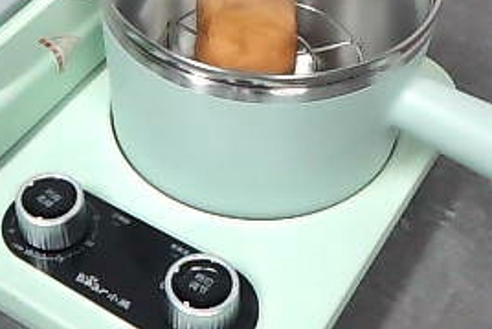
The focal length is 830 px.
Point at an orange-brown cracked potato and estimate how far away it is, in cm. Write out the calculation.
Location: (245, 8)
Endpoints: (196, 12), (293, 15)
Apparent size = √((293 - 196)² + (15 - 12)²) = 97 px
Actual size ≈ 4.6 cm
Distance = focal length × actual size / apparent size = 830 × 4.6 / 97 = 39.4 cm
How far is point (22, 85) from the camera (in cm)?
42.7
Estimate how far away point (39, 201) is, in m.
0.389
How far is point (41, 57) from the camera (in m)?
0.437
